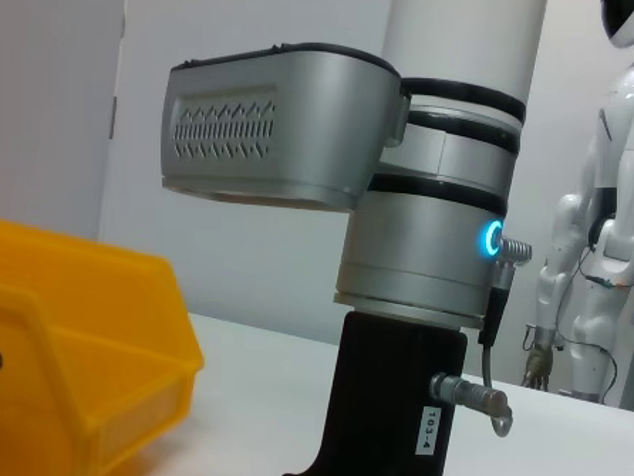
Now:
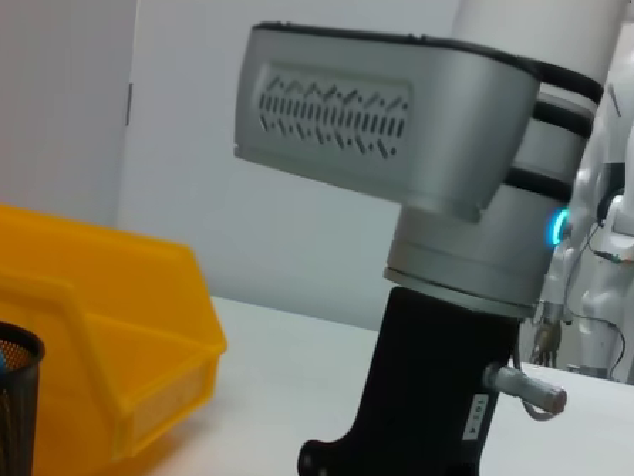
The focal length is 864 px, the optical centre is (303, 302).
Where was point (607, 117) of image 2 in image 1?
[599, 141]
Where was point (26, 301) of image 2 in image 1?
out of view
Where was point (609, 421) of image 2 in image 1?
[600, 445]
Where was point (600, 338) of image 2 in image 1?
[592, 364]
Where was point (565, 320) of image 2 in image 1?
[556, 345]
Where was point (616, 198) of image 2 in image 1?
[607, 222]
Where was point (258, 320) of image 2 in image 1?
[241, 339]
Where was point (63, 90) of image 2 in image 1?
[43, 101]
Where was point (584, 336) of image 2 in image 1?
[576, 361]
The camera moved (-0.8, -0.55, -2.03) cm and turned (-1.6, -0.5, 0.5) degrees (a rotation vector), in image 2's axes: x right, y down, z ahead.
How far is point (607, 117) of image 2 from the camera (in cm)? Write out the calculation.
Match in image 1: (599, 141)
Lens distortion: small
Corrected for the turn = (599, 141) rotated by (1.6, 0.5, -0.5) degrees = (608, 113)
Shift in y = 113 - 117 = -4 px, too small to triangulate
Depth ≈ 214.6 cm
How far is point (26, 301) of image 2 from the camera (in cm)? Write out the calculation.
Match in image 1: out of view, so can't triangulate
Depth ≈ 44.9 cm
